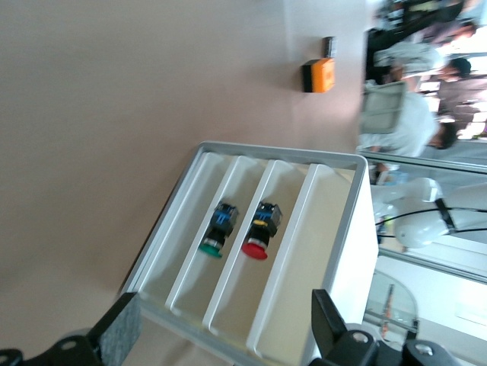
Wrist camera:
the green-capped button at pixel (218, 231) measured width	0.033 m
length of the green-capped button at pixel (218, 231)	0.076 m
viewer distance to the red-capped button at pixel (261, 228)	0.413 m
